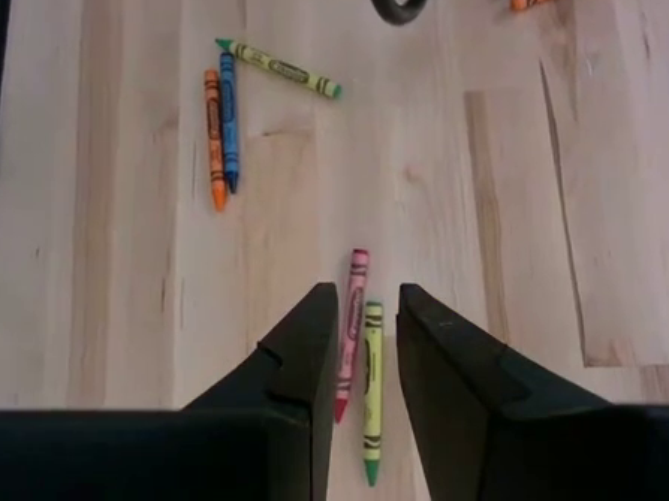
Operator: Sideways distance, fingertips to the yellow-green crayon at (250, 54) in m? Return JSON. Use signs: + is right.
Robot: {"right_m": -0.060}
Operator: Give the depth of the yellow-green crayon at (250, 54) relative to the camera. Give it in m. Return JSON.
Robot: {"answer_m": 0.306}
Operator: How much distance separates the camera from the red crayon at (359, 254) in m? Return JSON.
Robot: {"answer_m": 0.267}
